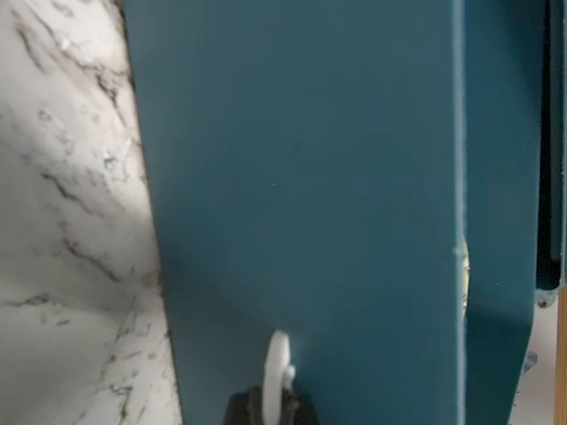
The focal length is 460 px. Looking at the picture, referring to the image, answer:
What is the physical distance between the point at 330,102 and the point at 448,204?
0.95 inches

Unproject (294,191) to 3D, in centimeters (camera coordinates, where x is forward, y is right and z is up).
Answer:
(8.7, 0.2, 0.4)

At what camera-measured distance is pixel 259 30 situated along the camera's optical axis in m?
0.081

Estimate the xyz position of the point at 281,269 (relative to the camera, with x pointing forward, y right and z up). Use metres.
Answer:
(0.094, -0.001, -0.010)

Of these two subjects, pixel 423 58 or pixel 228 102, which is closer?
pixel 423 58

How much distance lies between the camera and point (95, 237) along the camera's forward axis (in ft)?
0.326

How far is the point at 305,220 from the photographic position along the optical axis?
0.286ft

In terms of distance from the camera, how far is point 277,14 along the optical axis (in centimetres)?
7.8

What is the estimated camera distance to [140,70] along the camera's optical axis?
3.89 inches

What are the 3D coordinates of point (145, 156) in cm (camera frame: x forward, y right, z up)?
(10.6, -3.2, 1.2)

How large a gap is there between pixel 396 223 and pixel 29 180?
6.7cm

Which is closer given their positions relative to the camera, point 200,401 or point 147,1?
point 147,1

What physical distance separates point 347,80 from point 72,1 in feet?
0.189

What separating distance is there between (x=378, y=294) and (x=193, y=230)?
4.3 centimetres

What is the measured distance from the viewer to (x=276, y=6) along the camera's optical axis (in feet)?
0.254

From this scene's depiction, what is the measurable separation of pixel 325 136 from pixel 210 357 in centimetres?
6.1

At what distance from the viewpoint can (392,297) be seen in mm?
83

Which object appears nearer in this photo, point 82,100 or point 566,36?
point 82,100

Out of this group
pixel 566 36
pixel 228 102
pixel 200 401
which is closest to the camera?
pixel 228 102

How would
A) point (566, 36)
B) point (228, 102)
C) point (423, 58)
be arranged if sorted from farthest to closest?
point (566, 36) → point (228, 102) → point (423, 58)

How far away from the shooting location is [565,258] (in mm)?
227

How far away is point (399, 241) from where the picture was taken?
0.079 m
